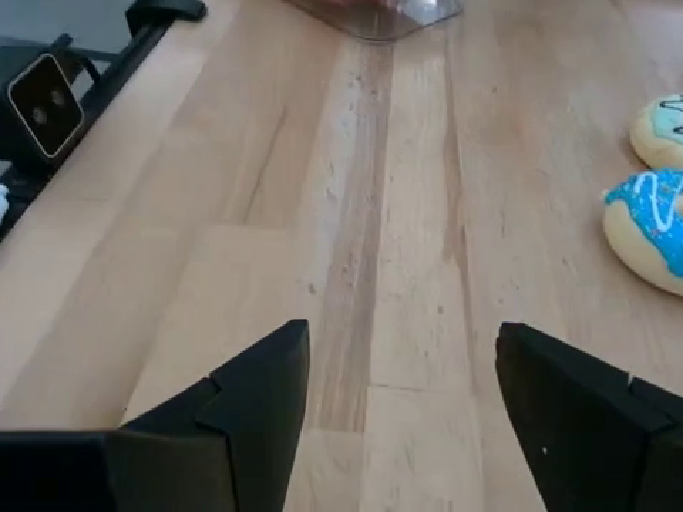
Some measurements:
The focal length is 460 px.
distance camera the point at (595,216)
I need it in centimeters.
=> 26.9 cm.
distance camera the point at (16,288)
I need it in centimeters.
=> 21.2 cm.
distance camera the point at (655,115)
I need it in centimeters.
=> 29.6 cm.
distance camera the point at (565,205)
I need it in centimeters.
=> 27.3 cm.
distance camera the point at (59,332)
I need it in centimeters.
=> 19.9 cm.
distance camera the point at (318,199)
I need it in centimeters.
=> 26.2 cm.
